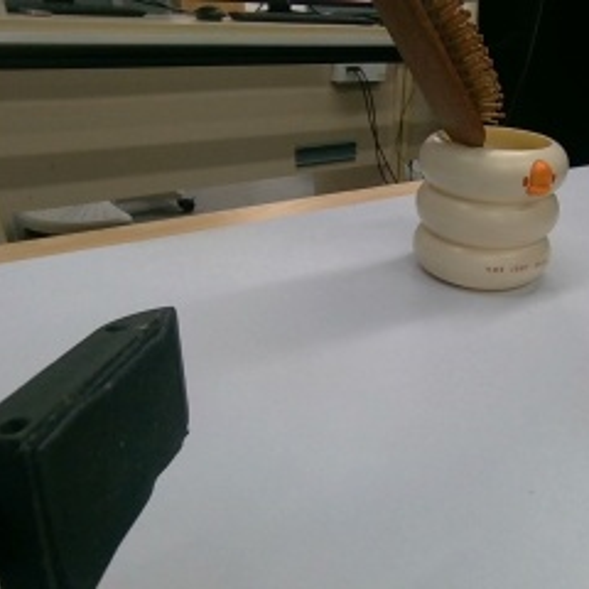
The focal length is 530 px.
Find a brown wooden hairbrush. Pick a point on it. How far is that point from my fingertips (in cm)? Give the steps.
Where the fingertips would meet: pixel (422, 329), depth: about 11.4 cm
Brown wooden hairbrush: pixel (435, 35), depth: about 30.1 cm
Ahead = object depth - fingertip depth = 30.1 - 11.4 = 18.7 cm
Right of the fingertips: about 2.4 cm
Down from the fingertips: about -15.4 cm
Total distance = sqrt(ahead^2 + right^2 + down^2) = sqrt(18.7^2 + 2.4^2 + (-15.4)^2) = 24.3 cm
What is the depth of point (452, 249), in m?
0.372
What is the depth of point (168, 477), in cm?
22.1
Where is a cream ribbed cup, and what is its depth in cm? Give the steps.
Location: (484, 200)
Edges: (419, 202), (558, 213)
Span in the image = sqrt((558 - 419)^2 + (213 - 202)^2) = 139 px
True span: about 9.6 cm
Distance from the camera = focal length * true span / span in the image = 530 * 9.6 / 139 = 36.6 cm
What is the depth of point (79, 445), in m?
0.063
